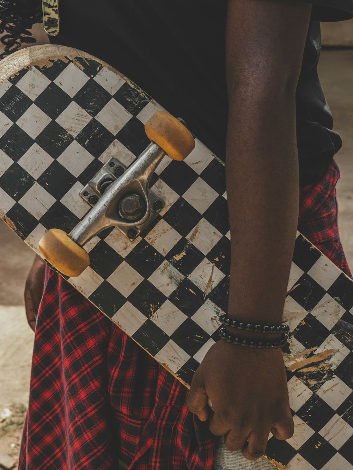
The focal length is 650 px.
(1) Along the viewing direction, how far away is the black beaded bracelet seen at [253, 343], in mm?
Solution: Maybe 603 mm.
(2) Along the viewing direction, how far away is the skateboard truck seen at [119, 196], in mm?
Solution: Maybe 663 mm.
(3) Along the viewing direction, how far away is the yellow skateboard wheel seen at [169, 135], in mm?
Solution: Maybe 630 mm.
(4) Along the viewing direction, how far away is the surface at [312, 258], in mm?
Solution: Maybe 714 mm.
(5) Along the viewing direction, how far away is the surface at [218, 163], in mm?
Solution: Maybe 701 mm.
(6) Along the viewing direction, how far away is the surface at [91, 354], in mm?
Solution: Maybe 735 mm.
